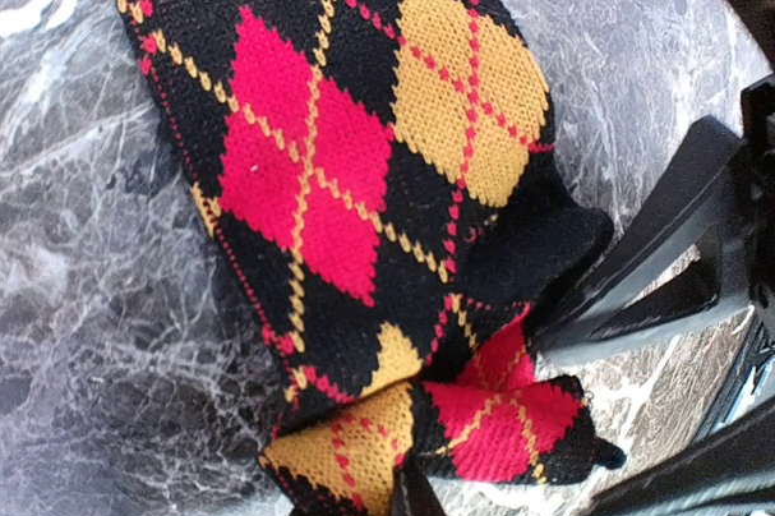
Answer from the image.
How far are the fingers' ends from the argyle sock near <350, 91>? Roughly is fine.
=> 83 millimeters
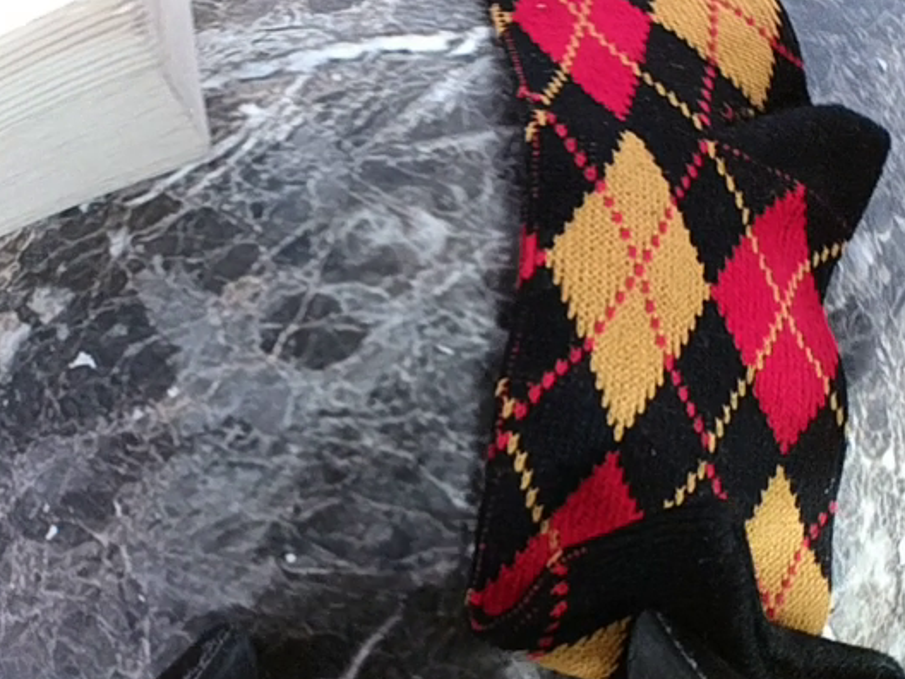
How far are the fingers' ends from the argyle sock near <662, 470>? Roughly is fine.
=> 51 millimeters
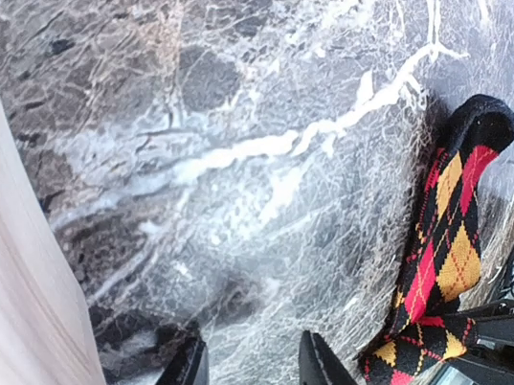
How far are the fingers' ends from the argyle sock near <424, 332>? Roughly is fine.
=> 123 millimeters
